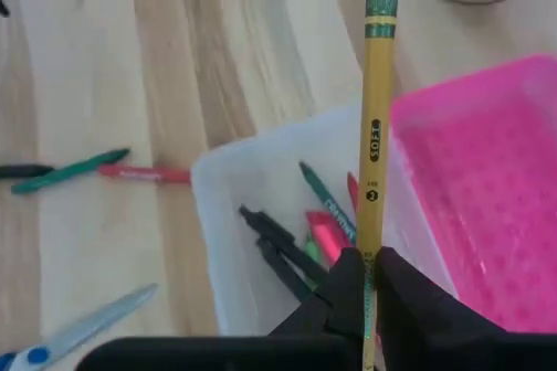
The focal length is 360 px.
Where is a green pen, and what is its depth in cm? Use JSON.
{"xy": [28, 187], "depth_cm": 26.3}
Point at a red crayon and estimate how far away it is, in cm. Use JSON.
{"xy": [156, 175], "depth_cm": 26.4}
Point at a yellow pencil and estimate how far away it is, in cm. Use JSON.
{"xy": [375, 172], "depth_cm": 9.3}
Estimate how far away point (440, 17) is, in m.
0.30
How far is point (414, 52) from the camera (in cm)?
29.4
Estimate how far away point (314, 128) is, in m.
0.24
